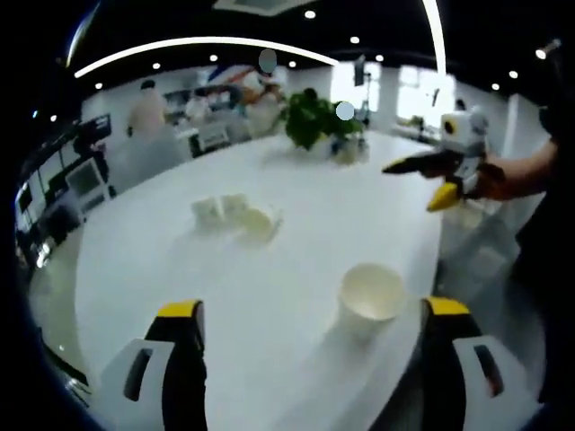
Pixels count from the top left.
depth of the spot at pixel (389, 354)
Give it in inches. 7.7 inches or so.
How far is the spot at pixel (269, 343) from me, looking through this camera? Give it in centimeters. The spot at pixel (269, 343) sits about 21.5 centimeters away.
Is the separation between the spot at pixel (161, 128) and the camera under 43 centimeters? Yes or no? No
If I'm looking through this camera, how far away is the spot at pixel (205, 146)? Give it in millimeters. 2324 millimeters or so.
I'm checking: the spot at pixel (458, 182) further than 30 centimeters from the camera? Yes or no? No
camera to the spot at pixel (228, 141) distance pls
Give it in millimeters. About 2526 millimeters.
